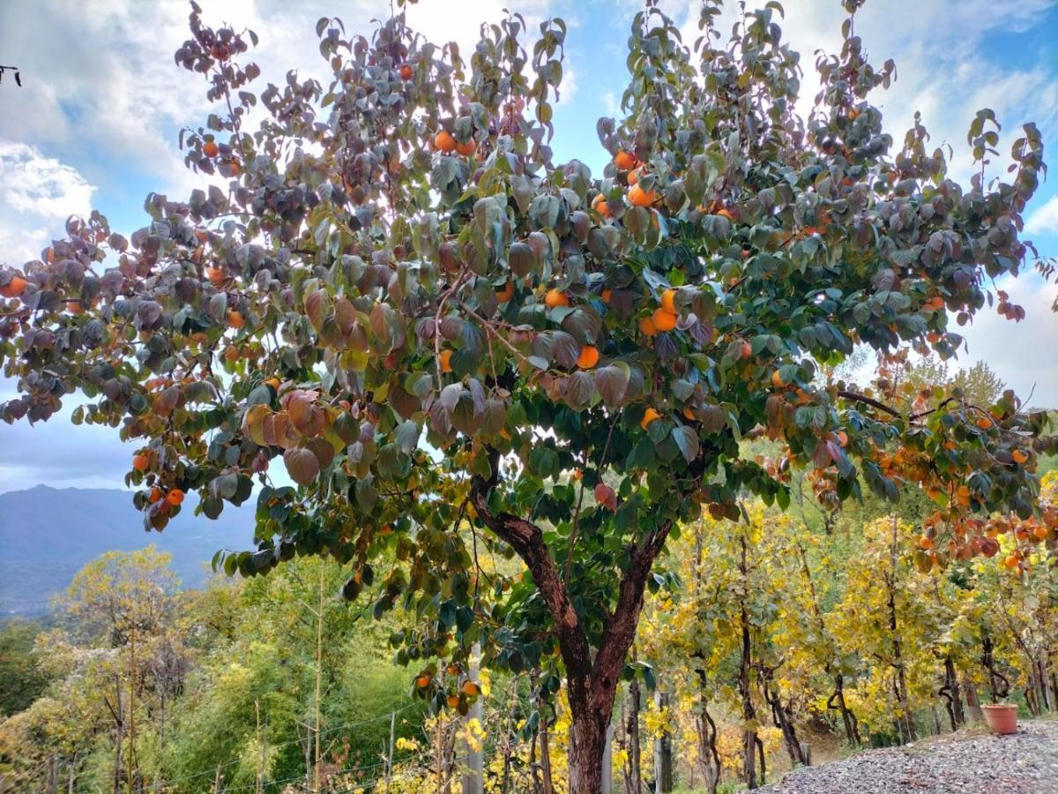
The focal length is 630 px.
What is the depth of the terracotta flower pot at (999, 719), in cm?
451.6
